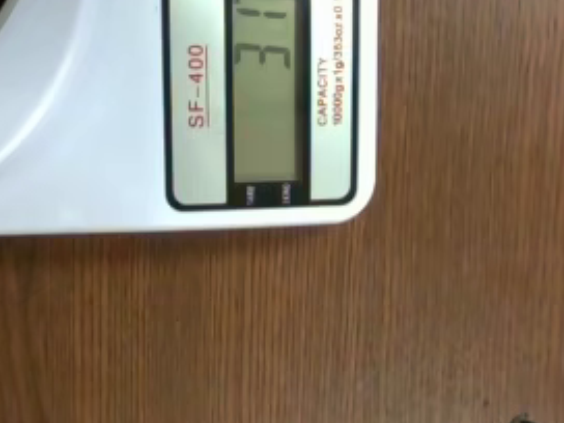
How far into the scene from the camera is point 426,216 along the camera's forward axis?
0.737 ft

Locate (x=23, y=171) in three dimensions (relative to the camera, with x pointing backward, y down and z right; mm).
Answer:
(-175, -11, -70)

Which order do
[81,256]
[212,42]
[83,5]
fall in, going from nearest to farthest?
[83,5]
[212,42]
[81,256]

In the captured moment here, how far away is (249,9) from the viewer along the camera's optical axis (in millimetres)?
187

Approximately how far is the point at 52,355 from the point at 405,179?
126 millimetres

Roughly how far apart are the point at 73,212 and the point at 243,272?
6.0 centimetres

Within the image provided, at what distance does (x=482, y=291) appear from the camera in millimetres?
231

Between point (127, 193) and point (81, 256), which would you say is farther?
point (81, 256)

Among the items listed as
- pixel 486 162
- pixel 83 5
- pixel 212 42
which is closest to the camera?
pixel 83 5

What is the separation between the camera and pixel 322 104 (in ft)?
0.645

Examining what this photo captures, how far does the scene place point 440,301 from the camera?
0.229 meters

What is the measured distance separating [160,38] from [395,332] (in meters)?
0.121

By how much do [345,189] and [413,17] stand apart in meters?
0.060

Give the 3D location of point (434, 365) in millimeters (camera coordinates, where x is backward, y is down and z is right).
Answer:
(-231, 51, 49)

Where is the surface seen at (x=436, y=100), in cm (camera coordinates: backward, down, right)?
(-22.1, -3.5, 4.8)

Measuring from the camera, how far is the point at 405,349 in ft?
0.751

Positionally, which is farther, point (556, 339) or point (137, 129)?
point (556, 339)

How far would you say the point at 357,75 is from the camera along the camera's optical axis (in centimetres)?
19.9

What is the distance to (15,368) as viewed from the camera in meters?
0.205

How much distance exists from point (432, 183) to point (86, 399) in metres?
0.131

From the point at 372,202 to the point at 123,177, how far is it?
8.2 centimetres

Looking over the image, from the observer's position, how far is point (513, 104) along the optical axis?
8.90 inches
